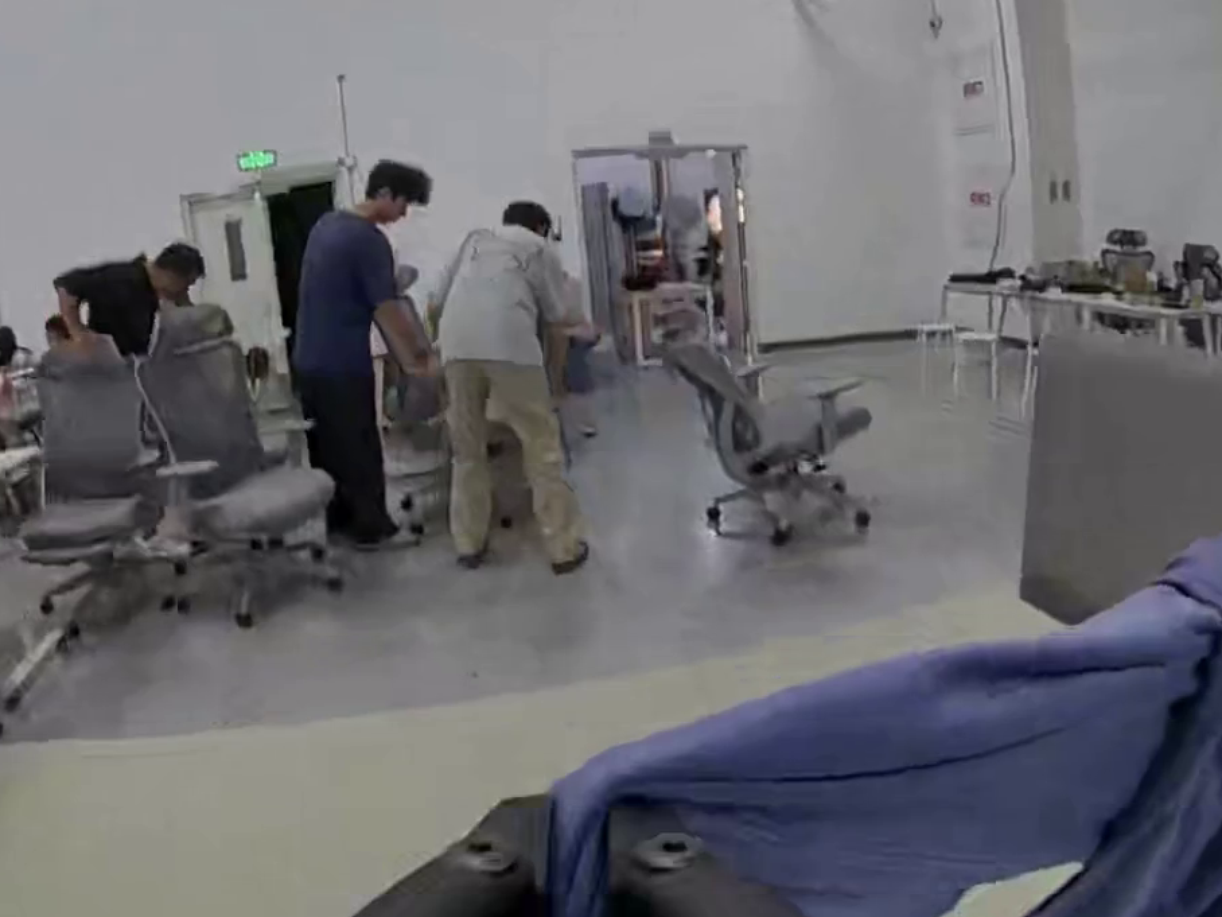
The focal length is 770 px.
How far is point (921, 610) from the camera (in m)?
1.309
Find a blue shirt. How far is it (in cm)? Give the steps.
Position in the image: (345, 272)
Edge pixels: (339, 374), (354, 213)
Apparent size = sqrt((354 - 339)^2 + (374 - 213)^2) = 162 px
True size ≈ 63.5 cm
Distance = focal length * true size / apparent size = 770 * 63.5 / 162 = 301.8 cm
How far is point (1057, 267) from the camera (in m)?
5.116
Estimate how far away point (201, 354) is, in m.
2.670
